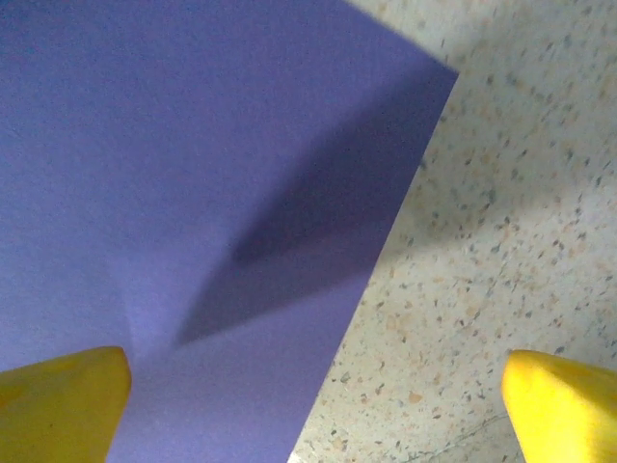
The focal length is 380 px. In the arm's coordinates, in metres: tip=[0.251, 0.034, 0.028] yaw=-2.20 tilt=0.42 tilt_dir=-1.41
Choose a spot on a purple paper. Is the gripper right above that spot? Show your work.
Purple paper: pixel (210, 158)
Spot straight below the gripper: (295, 336)
Gap right in the image: about -0.021 m
Gap up in the image: about 0.051 m
Image right, in the arm's axes = (cos(yaw), sin(yaw)) = (cos(-2.20), sin(-2.20)) = (-0.589, -0.808)
Image up, in the arm's axes = (-sin(yaw), cos(yaw)) = (0.808, -0.589)
Move = gap right * image right + gap up * image up = -0.021 * (-0.589, -0.808) + 0.051 * (0.808, -0.589) = (0.054, -0.013) m
Target = tip + move = (0.251, 0.034) + (0.054, -0.013) = (0.305, 0.021) m
Length of the move = sqrt(0.054^2 + (-0.013)^2) = 0.056 m
Lined up (within 0.02 m)? 0.056 >= 0.02, so no
